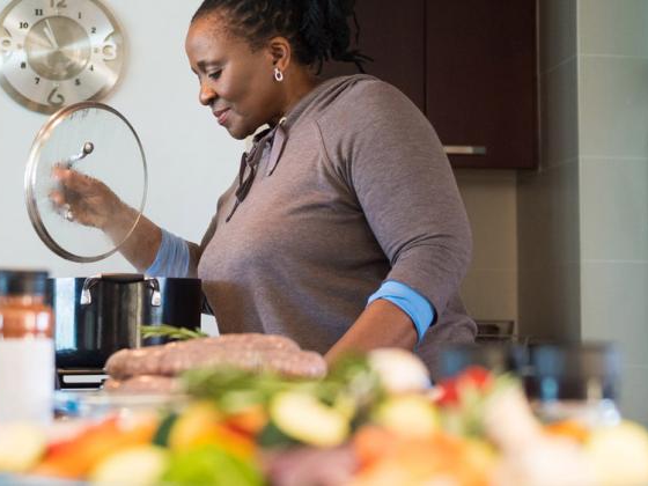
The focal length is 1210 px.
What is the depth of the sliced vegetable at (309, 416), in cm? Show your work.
Opposite edges: (271, 400), (346, 438)
Actual span ≈ 3.3 cm
Apparent span = sqrt((346 - 271)^2 + (438 - 400)^2) = 84 px
Depth = focal length * actual span / apparent span = 1210 * 3.3 / 84 = 47.5 cm
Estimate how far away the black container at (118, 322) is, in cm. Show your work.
Opposite edges: (54, 324), (202, 313)
Actual span ≈ 19.7 cm
Apparent span = sqrt((202 - 54)^2 + (324 - 313)^2) = 148 px
Depth = focal length * actual span / apparent span = 1210 * 19.7 / 148 = 161.1 cm
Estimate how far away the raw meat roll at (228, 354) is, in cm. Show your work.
Opposite edges: (106, 361), (321, 355)
Actual span ≈ 15.8 cm
Apparent span = sqrt((321 - 106)^2 + (361 - 355)^2) = 215 px
Depth = focal length * actual span / apparent span = 1210 * 15.8 / 215 = 88.9 cm
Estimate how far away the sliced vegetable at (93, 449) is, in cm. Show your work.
Opposite edges: (40, 474), (155, 420)
Actual span ≈ 5.2 cm
Apparent span = sqrt((155 - 40)^2 + (474 - 420)^2) = 127 px
Depth = focal length * actual span / apparent span = 1210 * 5.2 / 127 = 49.5 cm
